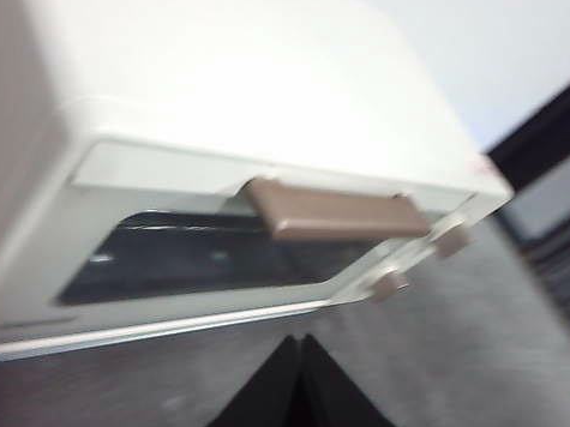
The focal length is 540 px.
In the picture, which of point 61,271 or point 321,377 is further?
point 61,271

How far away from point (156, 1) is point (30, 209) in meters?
0.106

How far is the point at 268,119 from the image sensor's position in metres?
0.244

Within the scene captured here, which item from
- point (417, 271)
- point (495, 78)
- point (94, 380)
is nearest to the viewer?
point (94, 380)

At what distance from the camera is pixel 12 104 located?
20.0cm

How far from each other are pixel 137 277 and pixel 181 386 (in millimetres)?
127

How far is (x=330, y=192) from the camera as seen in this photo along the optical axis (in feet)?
0.898

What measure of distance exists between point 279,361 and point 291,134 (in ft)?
0.522

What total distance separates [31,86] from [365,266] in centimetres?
30.6

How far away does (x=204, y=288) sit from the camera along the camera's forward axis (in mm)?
340

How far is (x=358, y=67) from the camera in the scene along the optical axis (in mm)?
369

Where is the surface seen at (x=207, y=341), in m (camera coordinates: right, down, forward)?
(-0.060, 0.098, 0.419)

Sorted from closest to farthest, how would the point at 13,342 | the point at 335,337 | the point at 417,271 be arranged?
the point at 13,342, the point at 335,337, the point at 417,271

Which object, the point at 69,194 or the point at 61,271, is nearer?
the point at 69,194

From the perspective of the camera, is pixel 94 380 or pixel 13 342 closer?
pixel 13 342

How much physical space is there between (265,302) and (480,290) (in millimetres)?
488

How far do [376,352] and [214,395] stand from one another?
0.696 feet

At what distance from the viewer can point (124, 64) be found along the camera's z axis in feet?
0.650

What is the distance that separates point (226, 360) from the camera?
41.8 centimetres

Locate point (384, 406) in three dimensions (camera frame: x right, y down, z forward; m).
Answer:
(0.093, 0.180, 0.506)

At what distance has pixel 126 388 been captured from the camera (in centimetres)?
35.4

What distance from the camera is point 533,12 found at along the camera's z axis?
932mm

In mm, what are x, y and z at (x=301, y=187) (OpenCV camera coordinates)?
(8, -12, 259)
